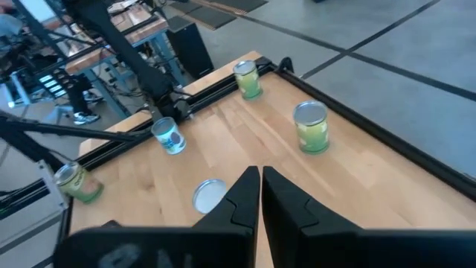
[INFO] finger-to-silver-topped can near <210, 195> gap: 32.9 centimetres
